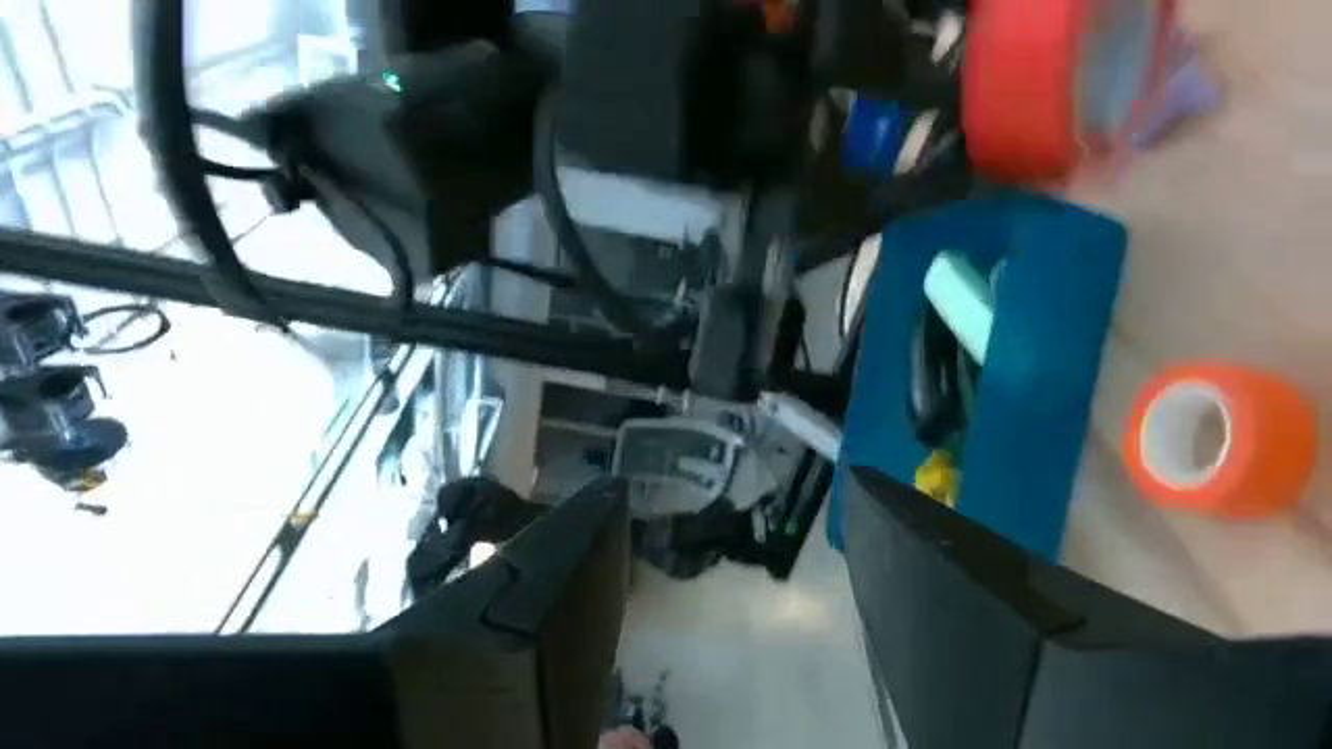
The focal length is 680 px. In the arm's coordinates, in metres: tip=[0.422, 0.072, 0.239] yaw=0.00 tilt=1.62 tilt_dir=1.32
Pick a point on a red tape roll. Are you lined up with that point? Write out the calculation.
Red tape roll: at (1029, 40)
Where the gripper would land if lowered straight down: right of the picture
Error right in the picture ≈ 0.112 m (measured in the arm's xy plane; from this camera angle, the point appears left of the landing spot)
Error up in the picture ≈ 0.074 m
Picture right, in the arm's axes = (cos(yaw), sin(yaw)) = (cos(0.00), sin(0.00)) = (1.000, 0.000)
Picture up, in the arm's axes = (-sin(yaw), cos(yaw)) = (0.000, 1.000)
Move = error right × picture right + error up × picture up = 0.112 × (1.000, 0.000) + 0.074 × (0.000, 1.000) = (0.112, 0.074) m
Goal = tip + move = (0.422, 0.072) + (0.112, 0.074) = (0.534, 0.146) m
Length of the move = √(0.112² + 0.074²) = 0.134 m
Lined up (within 0.02 m)? 0.134 ≥ 0.02, so no
